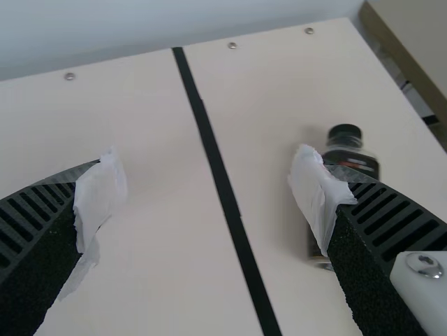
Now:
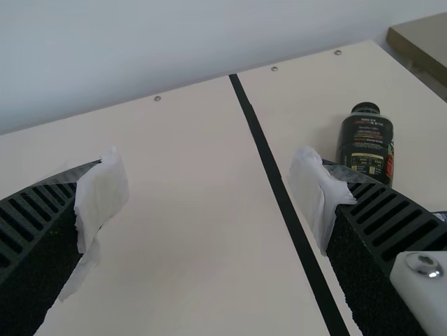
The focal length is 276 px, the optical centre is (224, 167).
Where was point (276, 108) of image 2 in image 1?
[235, 108]
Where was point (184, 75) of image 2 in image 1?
[109, 40]
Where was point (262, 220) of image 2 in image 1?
[219, 277]
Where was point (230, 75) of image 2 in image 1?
[174, 49]
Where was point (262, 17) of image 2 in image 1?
out of view
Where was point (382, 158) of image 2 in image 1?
hidden
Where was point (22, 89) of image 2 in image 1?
out of view
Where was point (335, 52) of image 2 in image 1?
[306, 30]
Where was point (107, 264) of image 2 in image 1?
out of view
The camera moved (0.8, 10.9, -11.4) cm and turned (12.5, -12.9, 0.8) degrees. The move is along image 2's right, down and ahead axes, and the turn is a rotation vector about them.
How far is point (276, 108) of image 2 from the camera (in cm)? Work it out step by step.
In image 1: (235, 108)
Lens distortion: small
With the camera's turn undone = (235, 108) rotated by (-12.5, 12.9, -0.8) degrees = (298, 168)
Parallax in y = 168 − 108 = 60 px
Pixels from centre = 168 − 167 = 1 px
Depth = (focal length × move down − pixels from centre × move ahead) ÷ parallax = (276 × 10.9 − 1 × (-11.4)) ÷ 60 = (3008.4 − (-11.4)) ÷ 60 = 3019.8 ÷ 60 = 50.3 cm
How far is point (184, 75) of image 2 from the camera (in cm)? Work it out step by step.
In image 1: (109, 40)
Lens distortion: small
With the camera's turn undone = (109, 40) rotated by (-12.5, 12.9, -0.8) degrees = (181, 114)
Parallax in y = 114 − 75 = 39 px
Pixels from centre = 114 − 167 = -53 px
Depth = (focal length × move down − pixels from centre × move ahead) ÷ parallax = (276 × 10.9 − (-53) × (-11.4)) ÷ 39 = (3008.4 − 604.2) ÷ 39 = 2404.2 ÷ 39 = 61.6 cm
